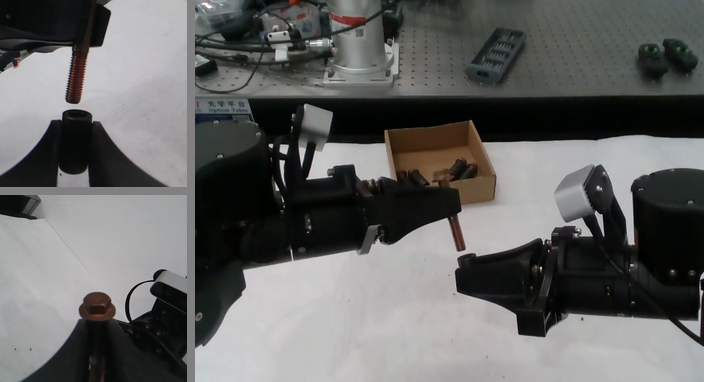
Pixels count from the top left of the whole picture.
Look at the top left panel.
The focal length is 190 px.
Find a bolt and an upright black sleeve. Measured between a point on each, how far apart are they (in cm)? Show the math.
Bolt: pixel (76, 79), depth: about 10.8 cm
Upright black sleeve: pixel (75, 140), depth: about 10.6 cm
Gap across the image: about 3.4 cm
Depth gap = 10.8 - 10.6 = 0.2 cm
Straight-line distance = sqrt(gap across the image^2 + depth gap^2) = sqrt(3.4^2 + 0.2^2) = 3.4 cm
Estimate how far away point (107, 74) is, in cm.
40.5
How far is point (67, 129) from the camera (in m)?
0.107
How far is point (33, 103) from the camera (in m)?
0.445
